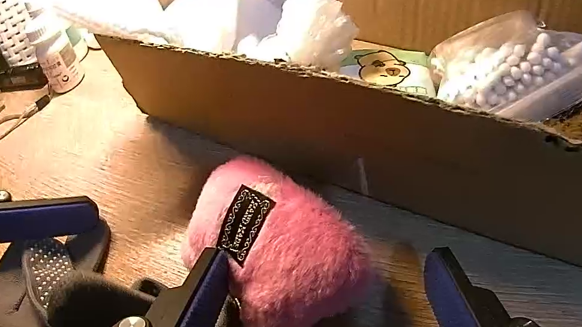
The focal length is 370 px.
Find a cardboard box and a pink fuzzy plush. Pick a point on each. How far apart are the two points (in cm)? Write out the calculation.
Cardboard box: pixel (408, 146), depth ≈ 11.3 cm
Pink fuzzy plush: pixel (280, 261), depth ≈ 10.8 cm
Difference in the image plane ≈ 5.3 cm
Depth difference = 11.3 - 10.8 = 0.5 cm
Distance = sqrt(difference in the image plane^2 + depth difference^2) = sqrt(5.3^2 + 0.5^2) = 5.3 cm
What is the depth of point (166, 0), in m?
0.194
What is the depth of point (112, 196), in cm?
17.0
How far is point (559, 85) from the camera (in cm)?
11.2
